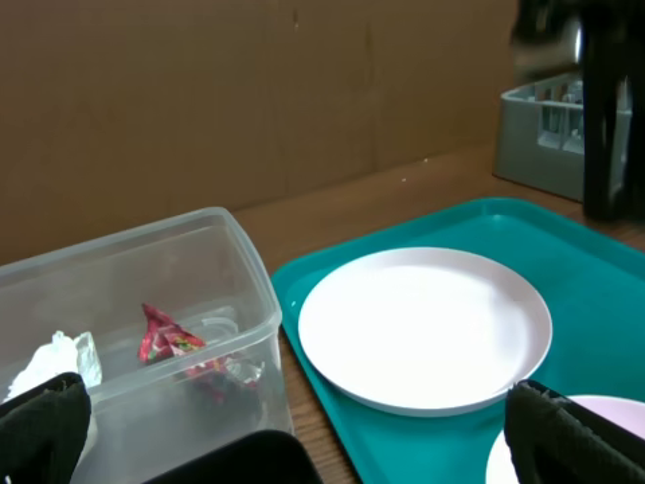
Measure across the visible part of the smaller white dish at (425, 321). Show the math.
Physical span ≈ 18.1 cm
Edge pixels: (298, 332), (551, 332)
Span in pixels = 551 − 298 = 253 px
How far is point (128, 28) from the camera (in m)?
0.492
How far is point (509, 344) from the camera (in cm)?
30.9
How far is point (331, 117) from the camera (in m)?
0.610
